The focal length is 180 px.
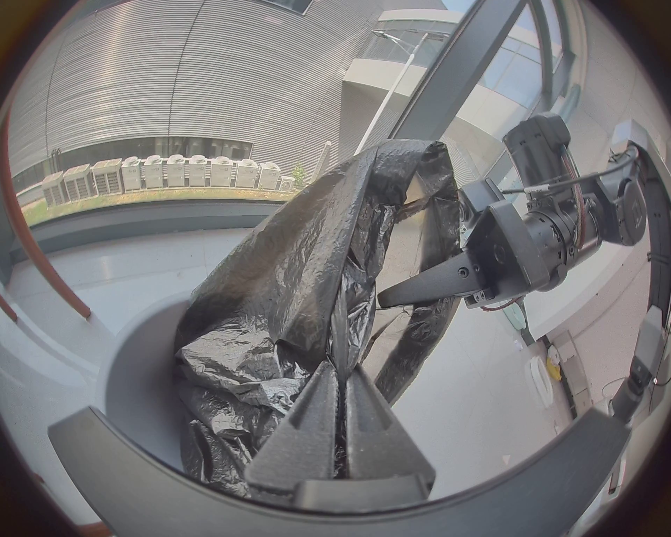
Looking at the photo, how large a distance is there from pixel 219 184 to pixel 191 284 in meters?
0.318

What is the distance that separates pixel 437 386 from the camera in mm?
472

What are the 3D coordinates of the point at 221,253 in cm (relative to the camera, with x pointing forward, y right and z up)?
(45.5, -31.8, 4.2)

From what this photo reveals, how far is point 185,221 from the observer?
1.366 feet

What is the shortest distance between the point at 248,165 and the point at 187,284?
15.00 inches

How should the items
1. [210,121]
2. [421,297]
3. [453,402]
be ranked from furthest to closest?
[453,402], [210,121], [421,297]

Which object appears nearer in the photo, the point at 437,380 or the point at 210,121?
the point at 210,121

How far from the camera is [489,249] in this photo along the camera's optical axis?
89mm

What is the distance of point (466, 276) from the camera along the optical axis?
106mm

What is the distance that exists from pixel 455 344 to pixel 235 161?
104.9cm

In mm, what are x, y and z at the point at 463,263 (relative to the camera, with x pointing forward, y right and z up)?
(106, 86, 4)

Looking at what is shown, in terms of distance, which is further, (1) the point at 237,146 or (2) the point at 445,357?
(2) the point at 445,357

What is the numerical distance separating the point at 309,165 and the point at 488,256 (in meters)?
0.640

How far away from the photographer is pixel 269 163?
0.507 metres

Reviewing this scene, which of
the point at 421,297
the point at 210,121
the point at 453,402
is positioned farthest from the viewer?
the point at 453,402

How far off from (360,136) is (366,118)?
70 mm

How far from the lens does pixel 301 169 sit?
583 mm

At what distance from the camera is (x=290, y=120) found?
427 millimetres

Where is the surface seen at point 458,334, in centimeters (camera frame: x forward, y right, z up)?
(70.8, 56.5, -30.4)

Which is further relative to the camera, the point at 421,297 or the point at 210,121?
the point at 210,121

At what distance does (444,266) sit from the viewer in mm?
111

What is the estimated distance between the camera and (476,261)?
0.339ft

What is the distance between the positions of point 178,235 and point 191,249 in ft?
0.235
